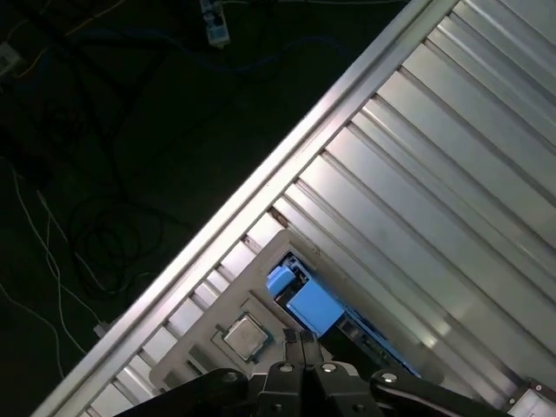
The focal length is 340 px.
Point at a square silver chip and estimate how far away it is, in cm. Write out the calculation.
Position in the image: (246, 338)
Endpoints: (233, 350), (258, 324)
Size in pixels = √((258 - 233)² + (350 - 324)²) = 36 px
Physical size ≈ 3.5 cm
Depth = focal length · physical size / size in pixels = 340 · 3.5 / 36 = 33.1 cm
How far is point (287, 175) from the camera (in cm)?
35.6
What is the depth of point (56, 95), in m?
1.228
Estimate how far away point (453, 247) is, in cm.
34.6
